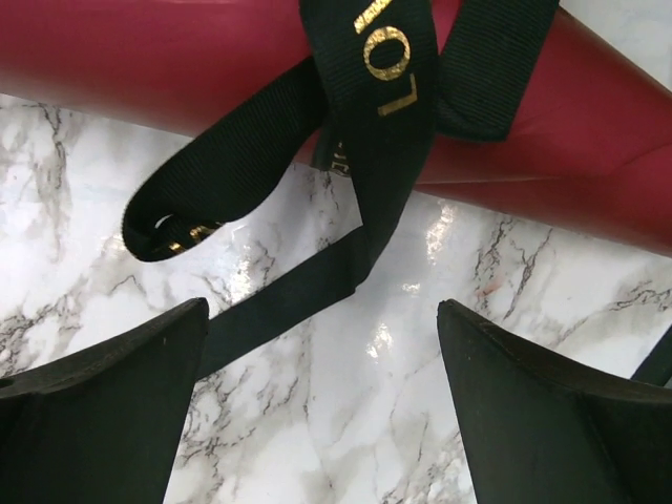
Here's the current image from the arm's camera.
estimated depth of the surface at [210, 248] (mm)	193
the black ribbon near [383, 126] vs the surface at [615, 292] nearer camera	black ribbon near [383, 126]
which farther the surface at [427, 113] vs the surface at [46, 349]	surface at [46, 349]
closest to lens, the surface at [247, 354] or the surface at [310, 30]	surface at [310, 30]
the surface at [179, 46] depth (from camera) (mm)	105
